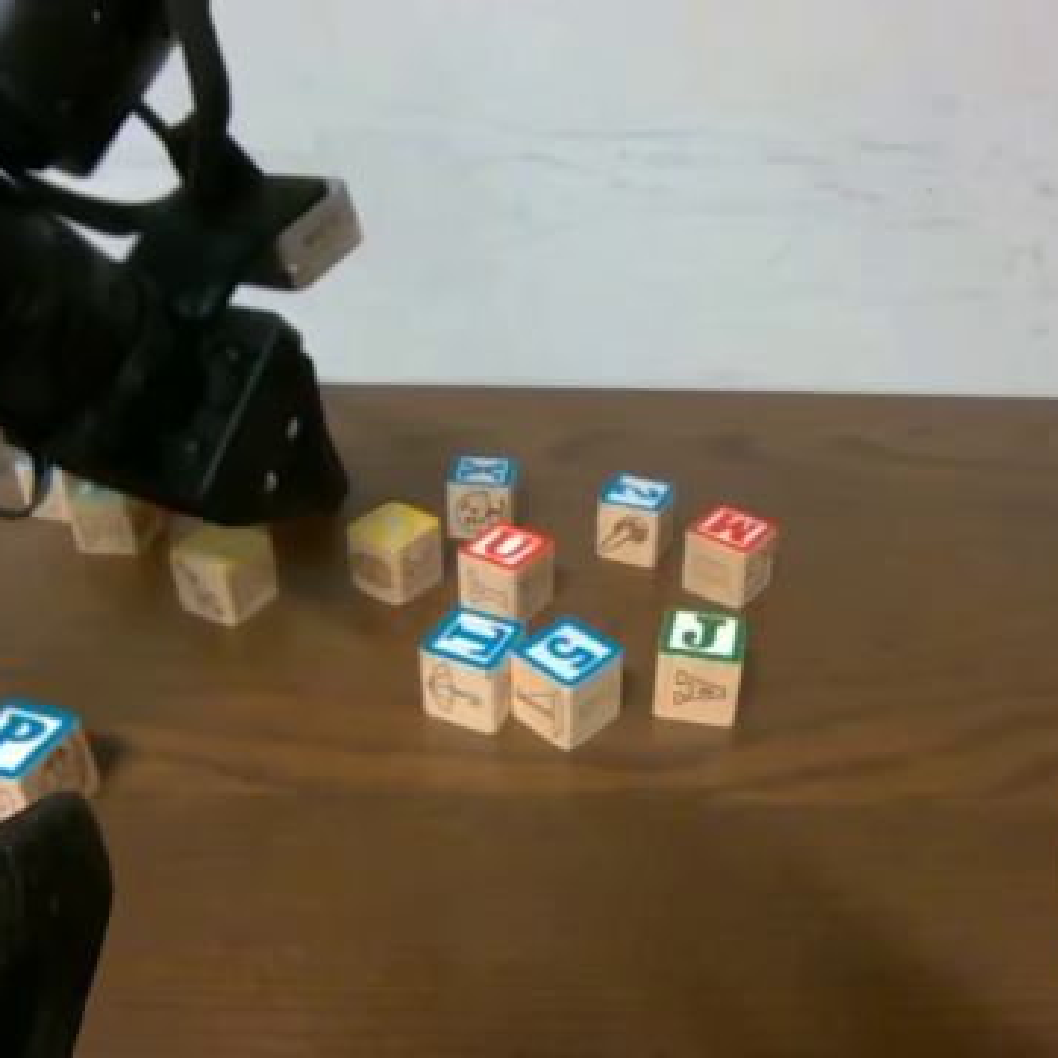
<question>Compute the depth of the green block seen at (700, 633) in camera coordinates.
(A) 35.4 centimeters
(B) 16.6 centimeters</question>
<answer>A</answer>
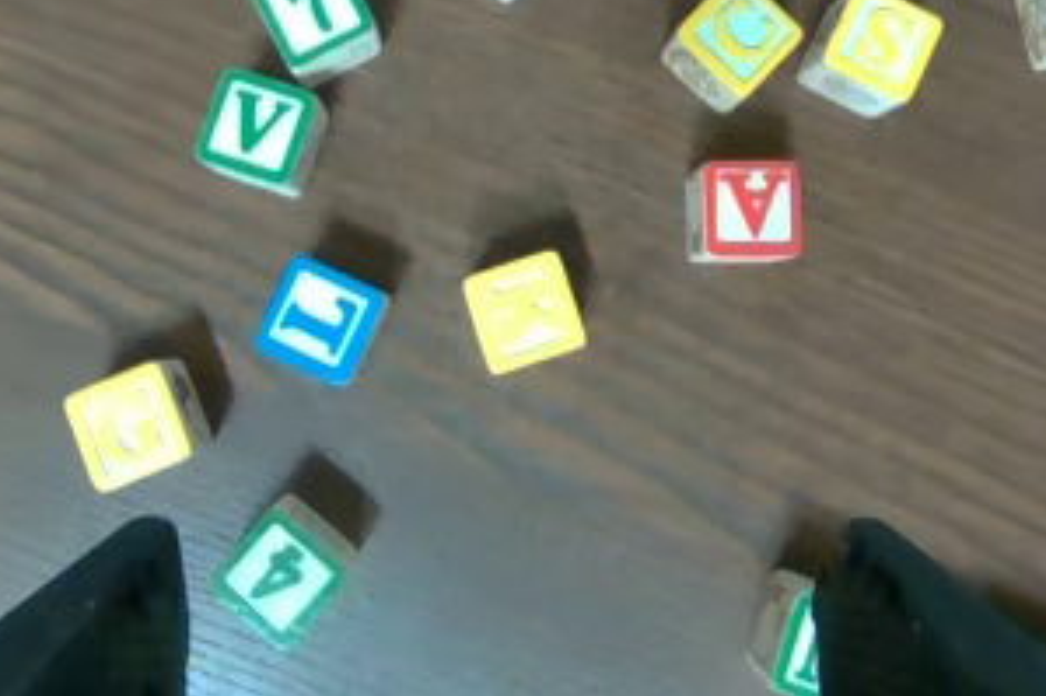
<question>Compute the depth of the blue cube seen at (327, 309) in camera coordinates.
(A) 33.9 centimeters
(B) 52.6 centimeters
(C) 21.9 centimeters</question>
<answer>A</answer>
